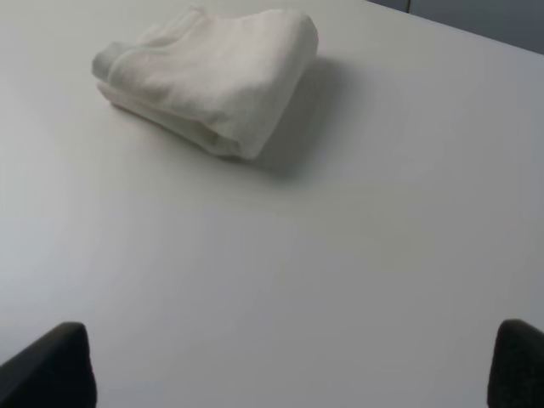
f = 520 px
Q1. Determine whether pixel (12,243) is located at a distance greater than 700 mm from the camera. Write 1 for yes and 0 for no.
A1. 0

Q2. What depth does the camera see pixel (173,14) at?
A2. 600 mm

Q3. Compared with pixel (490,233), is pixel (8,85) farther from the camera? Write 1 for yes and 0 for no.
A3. 1

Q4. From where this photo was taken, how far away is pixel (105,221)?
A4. 457 mm

